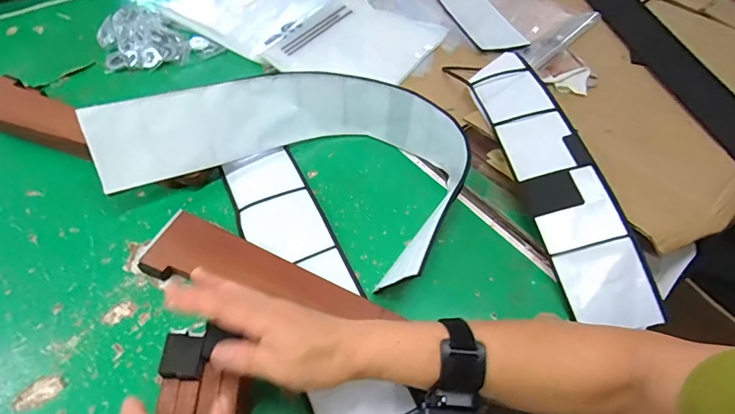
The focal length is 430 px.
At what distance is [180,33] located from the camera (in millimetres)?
797

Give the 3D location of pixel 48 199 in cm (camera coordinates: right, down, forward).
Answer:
(-41.3, -1.0, 55.0)

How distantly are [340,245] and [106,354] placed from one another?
0.265 meters

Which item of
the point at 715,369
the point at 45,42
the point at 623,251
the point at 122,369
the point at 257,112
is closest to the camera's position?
the point at 715,369

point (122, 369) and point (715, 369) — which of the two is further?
point (122, 369)

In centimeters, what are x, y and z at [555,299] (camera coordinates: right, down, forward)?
(21.2, 10.4, 48.0)

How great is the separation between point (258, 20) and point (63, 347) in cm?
65.6

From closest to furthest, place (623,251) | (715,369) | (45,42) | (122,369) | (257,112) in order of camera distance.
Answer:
(715,369) → (122,369) → (623,251) → (257,112) → (45,42)

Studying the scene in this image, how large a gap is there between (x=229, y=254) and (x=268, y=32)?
501 mm

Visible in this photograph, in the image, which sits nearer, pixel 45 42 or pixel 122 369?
pixel 122 369

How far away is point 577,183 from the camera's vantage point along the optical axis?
52.5 centimetres

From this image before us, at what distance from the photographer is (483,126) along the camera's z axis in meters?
0.595

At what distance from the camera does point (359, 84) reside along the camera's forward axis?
0.566 meters

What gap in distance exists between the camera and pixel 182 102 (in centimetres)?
52.1

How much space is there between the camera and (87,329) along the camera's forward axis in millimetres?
443

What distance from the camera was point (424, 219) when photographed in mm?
546

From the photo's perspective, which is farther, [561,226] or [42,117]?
[42,117]

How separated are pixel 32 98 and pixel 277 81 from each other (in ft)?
1.186

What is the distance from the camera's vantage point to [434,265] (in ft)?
1.661

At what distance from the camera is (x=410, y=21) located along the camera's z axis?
2.695 feet

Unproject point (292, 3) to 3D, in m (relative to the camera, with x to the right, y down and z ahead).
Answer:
(-0.153, -0.416, 0.871)

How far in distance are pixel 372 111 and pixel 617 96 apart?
0.413m

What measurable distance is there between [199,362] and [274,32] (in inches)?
25.62
